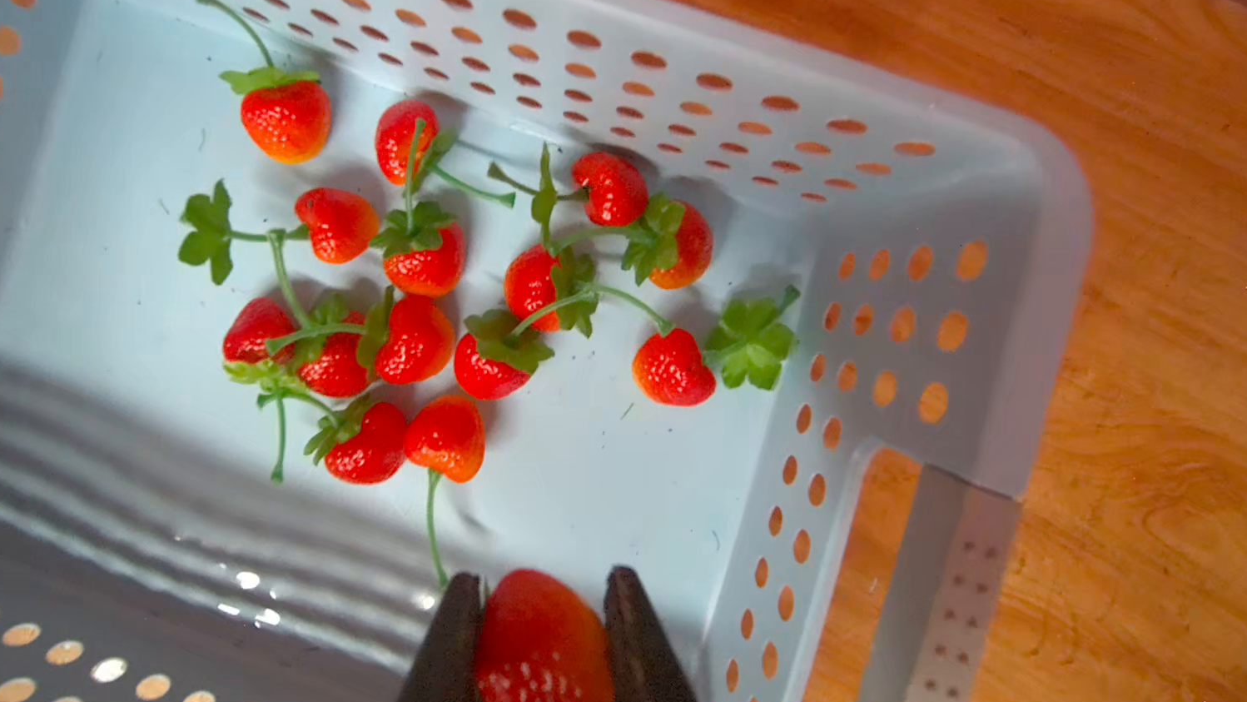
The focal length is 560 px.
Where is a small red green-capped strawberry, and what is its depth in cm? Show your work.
Pixel: (542, 668)
Opposite edges: (476, 677), (609, 666)
Size in pixels = √((609 - 476)² + (677 - 666)²) = 133 px
Physical size ≈ 1.8 cm
Depth = focal length × physical size / size in pixels = 560 × 1.8 / 133 = 7.6 cm
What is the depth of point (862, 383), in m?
0.142
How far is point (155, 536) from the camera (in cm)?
19.6
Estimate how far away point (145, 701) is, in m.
0.164
